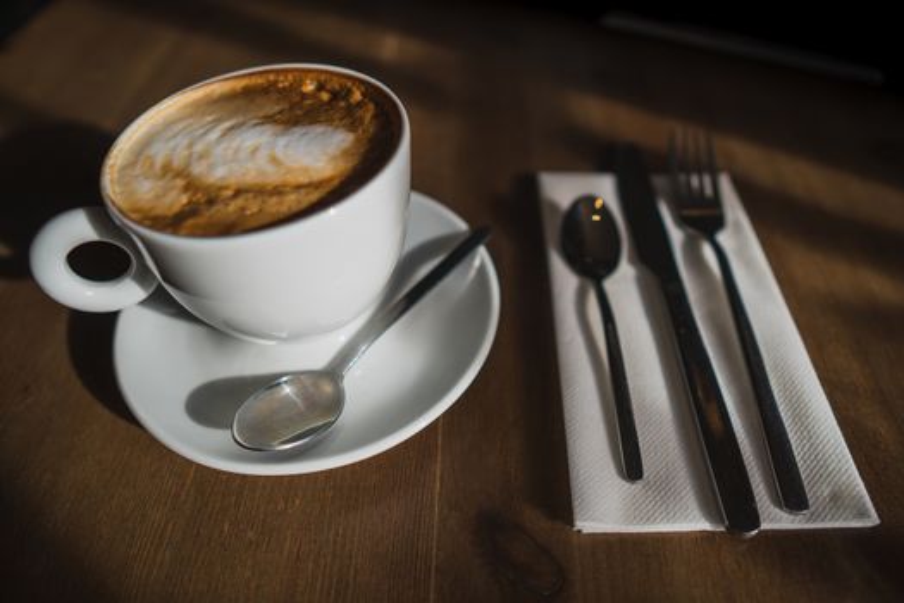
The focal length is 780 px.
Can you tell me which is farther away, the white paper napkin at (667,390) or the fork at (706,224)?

the fork

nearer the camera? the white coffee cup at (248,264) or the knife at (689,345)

the white coffee cup

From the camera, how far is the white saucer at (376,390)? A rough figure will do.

roughly 30 cm

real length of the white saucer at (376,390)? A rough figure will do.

roughly 15 cm

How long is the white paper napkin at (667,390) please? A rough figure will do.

roughly 16 cm

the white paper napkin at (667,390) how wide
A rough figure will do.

roughly 10 cm

